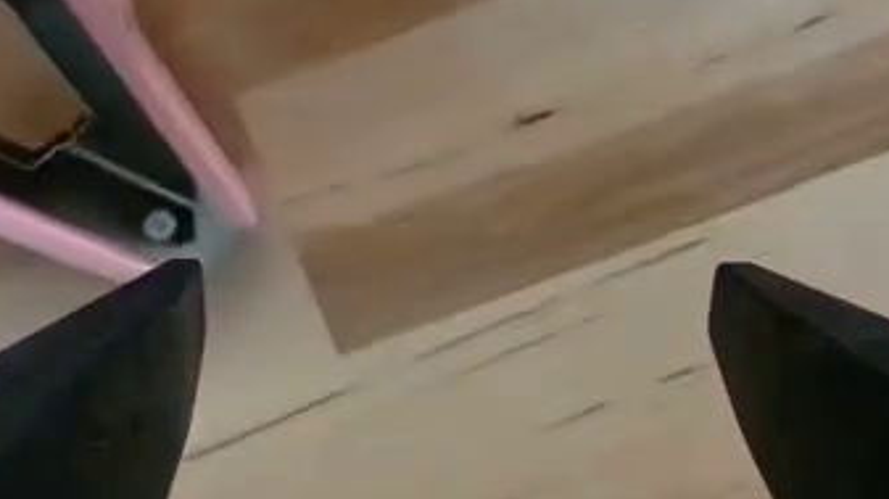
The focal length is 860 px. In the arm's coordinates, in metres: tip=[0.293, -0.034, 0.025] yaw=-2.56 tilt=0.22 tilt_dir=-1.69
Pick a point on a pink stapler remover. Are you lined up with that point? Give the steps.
Pink stapler remover: at (117, 196)
Where the gripper would land: (414, 245)
Offset right in the picture ≈ -0.044 m
Offset up in the picture ≈ 0.012 m
Picture right, in the arm's axes = (cos(yaw), sin(yaw)) = (cos(-2.56), sin(-2.56)) = (-0.836, -0.549)
Picture up, in the arm's axes = (-sin(yaw), cos(yaw)) = (0.549, -0.836)
Move = offset right · picture right + offset up · picture up = -0.044 · (-0.836, -0.549) + 0.012 · (0.549, -0.836) = (0.043, 0.014) m
Goal = tip + move = (0.293, -0.034) + (0.043, 0.014) = (0.336, -0.020) m
Length of the move = √(0.043² + 0.014²) = 0.045 m
Lined up (within 0.02 m)? 0.045 ≥ 0.02, so no
